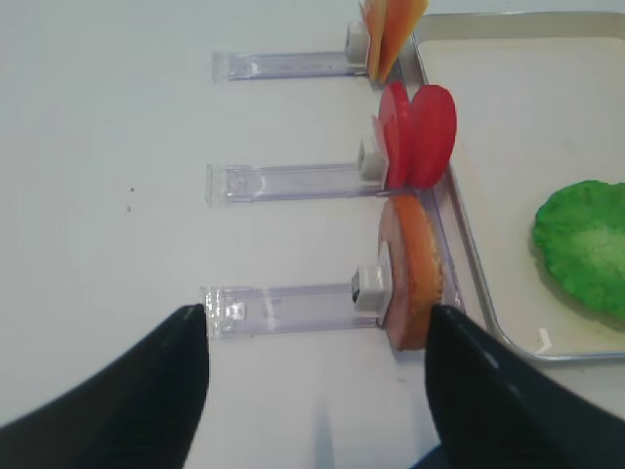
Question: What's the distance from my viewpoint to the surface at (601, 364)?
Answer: The surface at (601, 364) has a depth from the camera of 32.3 cm.

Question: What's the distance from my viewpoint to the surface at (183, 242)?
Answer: The surface at (183, 242) has a depth from the camera of 36.7 cm.

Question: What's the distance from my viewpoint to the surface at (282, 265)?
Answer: The surface at (282, 265) has a depth from the camera of 35.9 cm.

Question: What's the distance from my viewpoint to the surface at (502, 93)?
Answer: The surface at (502, 93) has a depth from the camera of 46.5 cm.

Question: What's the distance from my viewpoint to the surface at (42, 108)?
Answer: The surface at (42, 108) has a depth from the camera of 44.4 cm.

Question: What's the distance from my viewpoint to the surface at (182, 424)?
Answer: The surface at (182, 424) has a depth from the camera of 10.0 cm.

